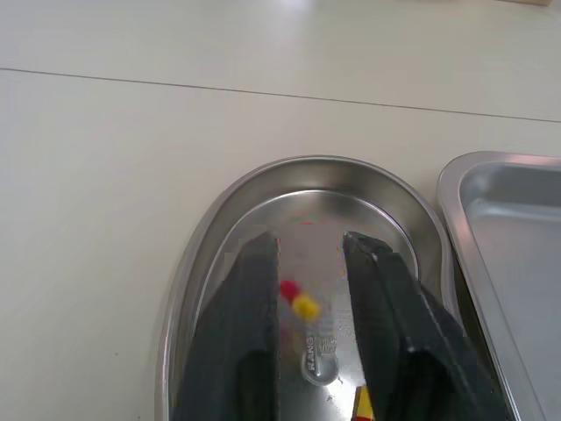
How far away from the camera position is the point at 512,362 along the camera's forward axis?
5.00 inches

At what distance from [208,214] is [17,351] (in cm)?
9.2

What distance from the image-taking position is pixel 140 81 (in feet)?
0.870

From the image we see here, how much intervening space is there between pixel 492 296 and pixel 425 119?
0.164 metres

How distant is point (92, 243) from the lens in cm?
16.6

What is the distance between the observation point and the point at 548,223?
20.7cm

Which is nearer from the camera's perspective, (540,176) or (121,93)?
(540,176)

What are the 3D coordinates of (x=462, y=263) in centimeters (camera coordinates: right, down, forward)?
(7.8, 2.3, 15.2)

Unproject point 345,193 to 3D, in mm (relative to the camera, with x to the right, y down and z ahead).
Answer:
(33, -10, 186)

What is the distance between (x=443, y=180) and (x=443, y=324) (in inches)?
5.64

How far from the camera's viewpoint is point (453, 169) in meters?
0.193

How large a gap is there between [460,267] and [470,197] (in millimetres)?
58

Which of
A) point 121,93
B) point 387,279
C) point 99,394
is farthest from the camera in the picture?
point 121,93

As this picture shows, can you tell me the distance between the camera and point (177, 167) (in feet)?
0.674

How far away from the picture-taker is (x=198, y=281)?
0.144m

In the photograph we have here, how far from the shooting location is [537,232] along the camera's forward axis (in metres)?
0.202

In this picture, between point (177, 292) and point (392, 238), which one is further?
point (392, 238)

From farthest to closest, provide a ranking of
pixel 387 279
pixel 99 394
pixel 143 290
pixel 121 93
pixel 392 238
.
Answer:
pixel 121 93 → pixel 392 238 → pixel 143 290 → pixel 99 394 → pixel 387 279

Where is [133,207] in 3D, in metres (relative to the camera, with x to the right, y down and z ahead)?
(-0.081, -0.002, 0.183)

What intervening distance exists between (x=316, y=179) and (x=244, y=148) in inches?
2.46

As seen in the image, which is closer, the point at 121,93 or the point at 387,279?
the point at 387,279

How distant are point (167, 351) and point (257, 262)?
0.212 feet

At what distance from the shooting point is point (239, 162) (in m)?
0.214
